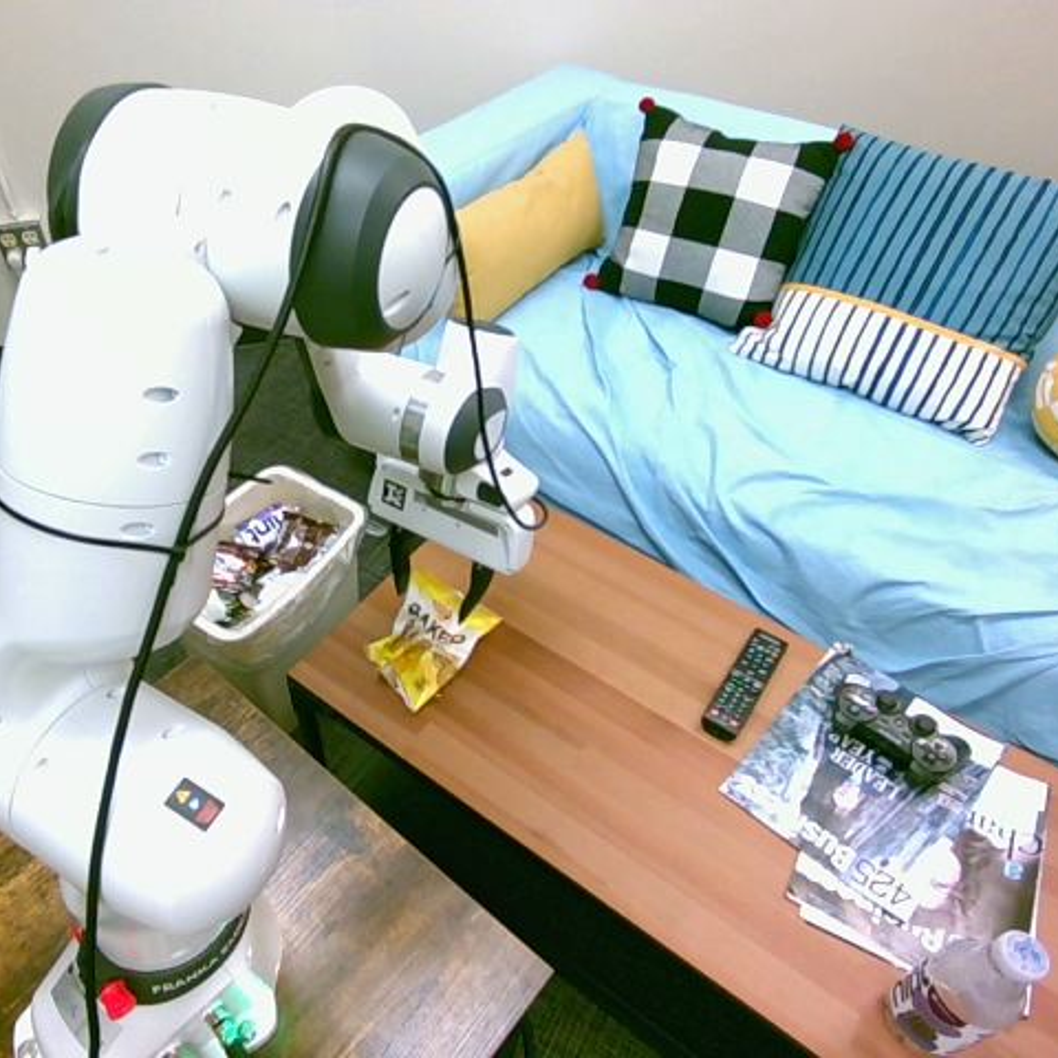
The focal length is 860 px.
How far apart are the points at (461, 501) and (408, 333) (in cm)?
34.4
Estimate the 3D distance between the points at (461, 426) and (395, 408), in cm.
6.5
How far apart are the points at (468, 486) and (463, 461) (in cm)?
10.0
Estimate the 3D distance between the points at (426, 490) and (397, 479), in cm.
4.0
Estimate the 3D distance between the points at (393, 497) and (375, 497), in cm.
2.6
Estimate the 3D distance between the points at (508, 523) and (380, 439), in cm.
17.6
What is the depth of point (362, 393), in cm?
80.5
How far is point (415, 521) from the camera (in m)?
0.982
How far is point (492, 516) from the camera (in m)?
0.917
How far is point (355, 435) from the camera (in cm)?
82.7
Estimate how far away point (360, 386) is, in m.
0.805
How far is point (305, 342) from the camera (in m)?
0.722
